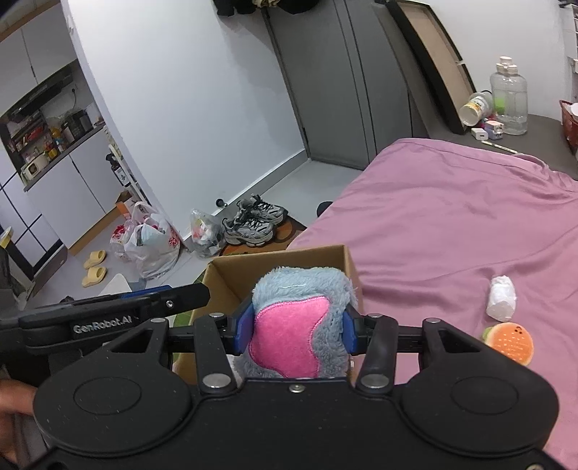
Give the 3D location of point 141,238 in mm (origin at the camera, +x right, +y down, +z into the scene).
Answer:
(-699, 0, 1080)

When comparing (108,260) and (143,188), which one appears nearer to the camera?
(143,188)

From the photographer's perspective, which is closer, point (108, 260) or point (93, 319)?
point (93, 319)

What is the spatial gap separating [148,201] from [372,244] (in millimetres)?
1316

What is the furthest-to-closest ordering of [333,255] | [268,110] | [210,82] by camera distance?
[268,110] → [210,82] → [333,255]

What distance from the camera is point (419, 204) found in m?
0.397

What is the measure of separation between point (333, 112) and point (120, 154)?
115.9cm

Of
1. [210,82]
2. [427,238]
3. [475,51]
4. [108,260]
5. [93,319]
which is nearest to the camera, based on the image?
[93,319]

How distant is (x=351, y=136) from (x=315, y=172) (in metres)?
0.317

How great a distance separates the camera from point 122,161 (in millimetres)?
1157

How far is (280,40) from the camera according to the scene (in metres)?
1.184

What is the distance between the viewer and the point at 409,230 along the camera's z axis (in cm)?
37.2

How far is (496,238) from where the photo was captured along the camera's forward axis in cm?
30.5

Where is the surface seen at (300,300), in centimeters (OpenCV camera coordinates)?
(0.2, 2.9, 12.3)

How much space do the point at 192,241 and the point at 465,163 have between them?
47.19 inches

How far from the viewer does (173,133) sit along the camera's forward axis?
107.0 cm

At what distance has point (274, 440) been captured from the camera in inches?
1.55

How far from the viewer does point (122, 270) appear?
4.431ft

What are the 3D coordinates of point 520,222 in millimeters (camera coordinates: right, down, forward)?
(339, -23, 302)

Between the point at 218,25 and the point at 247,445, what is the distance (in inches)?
58.13

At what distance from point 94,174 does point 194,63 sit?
145.4 cm

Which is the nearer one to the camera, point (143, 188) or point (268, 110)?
point (143, 188)

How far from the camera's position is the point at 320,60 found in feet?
3.724
